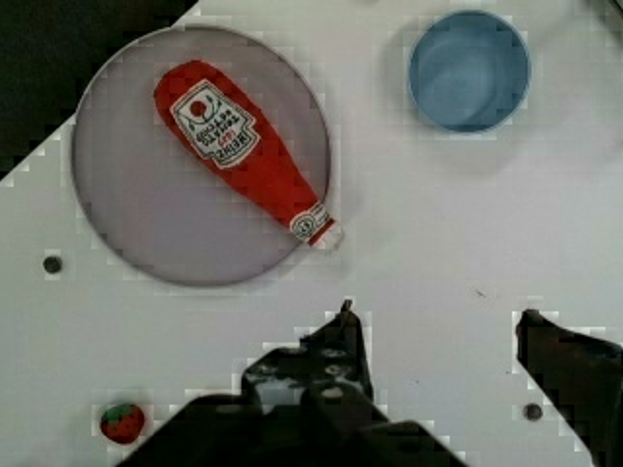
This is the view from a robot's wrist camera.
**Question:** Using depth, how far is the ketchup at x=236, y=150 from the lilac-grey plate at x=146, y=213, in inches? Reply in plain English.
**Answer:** The actual distance between the ketchup at x=236, y=150 and the lilac-grey plate at x=146, y=213 is close to 4.4 inches.

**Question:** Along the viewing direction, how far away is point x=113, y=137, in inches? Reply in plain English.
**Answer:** The estimated depth of point x=113, y=137 from the camera is 22.2 inches.

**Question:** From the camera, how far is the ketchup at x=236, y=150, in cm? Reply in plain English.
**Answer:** Along the camera's viewing axis, the ketchup at x=236, y=150 is 53.8 centimetres out.

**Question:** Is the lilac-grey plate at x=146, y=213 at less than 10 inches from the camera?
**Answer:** no

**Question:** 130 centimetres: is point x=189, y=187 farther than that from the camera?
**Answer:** no

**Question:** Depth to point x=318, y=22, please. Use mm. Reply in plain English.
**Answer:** The depth of point x=318, y=22 is 583 millimetres.

